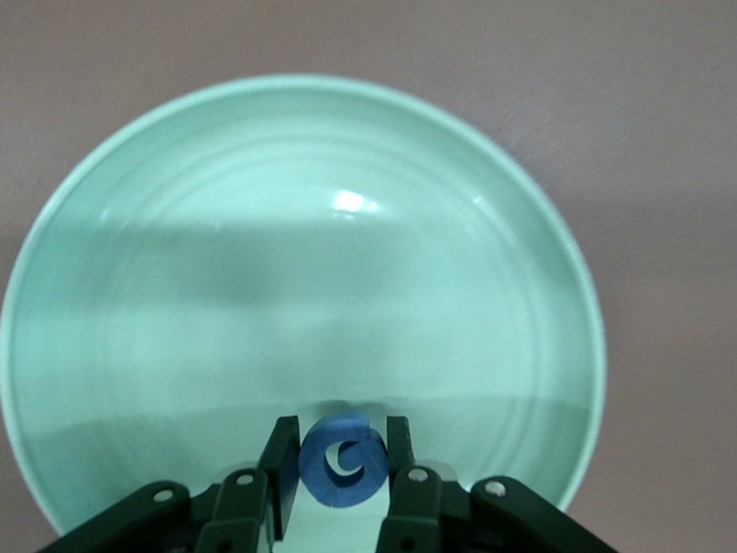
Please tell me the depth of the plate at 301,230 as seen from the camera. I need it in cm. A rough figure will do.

16 cm.

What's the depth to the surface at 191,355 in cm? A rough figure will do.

17 cm.

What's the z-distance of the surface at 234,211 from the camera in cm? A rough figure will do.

16 cm.

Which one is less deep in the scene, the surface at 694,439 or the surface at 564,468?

The surface at 564,468.

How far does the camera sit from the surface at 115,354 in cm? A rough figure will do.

16 cm.

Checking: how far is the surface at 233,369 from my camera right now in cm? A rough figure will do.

17 cm.

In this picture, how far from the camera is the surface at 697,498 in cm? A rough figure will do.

18 cm.

